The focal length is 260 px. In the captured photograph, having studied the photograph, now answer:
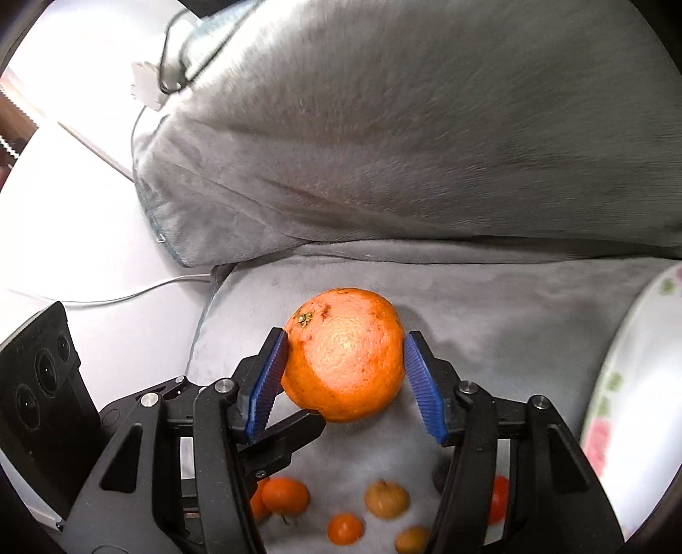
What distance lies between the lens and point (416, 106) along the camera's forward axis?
3.14 inches

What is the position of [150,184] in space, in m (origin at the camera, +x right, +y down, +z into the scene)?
(-0.224, -0.099, 0.235)

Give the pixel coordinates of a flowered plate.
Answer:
(614,384)

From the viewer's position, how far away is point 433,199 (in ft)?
0.421

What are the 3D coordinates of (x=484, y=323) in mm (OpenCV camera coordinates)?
(90, 34, 146)

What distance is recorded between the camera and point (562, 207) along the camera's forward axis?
9.1cm

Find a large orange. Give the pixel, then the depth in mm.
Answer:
(345, 354), 109 mm

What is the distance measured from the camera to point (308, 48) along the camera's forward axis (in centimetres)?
6.9

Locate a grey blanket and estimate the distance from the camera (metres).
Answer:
(490,307), 0.148 metres

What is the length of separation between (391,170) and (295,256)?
18.1 centimetres

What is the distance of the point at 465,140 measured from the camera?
0.085m

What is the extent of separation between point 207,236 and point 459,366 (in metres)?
0.277

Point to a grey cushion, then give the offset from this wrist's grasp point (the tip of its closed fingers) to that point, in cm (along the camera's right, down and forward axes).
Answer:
[405, 128], offset (2.4, -9.2, -3.8)

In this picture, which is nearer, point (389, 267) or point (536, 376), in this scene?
point (536, 376)

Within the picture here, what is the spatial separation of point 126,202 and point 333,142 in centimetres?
31.6

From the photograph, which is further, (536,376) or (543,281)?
(543,281)

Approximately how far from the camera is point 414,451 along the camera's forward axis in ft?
0.431

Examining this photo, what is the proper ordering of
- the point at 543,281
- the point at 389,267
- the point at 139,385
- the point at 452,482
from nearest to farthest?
1. the point at 452,482
2. the point at 543,281
3. the point at 389,267
4. the point at 139,385

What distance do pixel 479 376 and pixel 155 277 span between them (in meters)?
0.379

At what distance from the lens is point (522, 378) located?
11.7 centimetres

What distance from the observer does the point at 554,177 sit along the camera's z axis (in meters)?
0.078
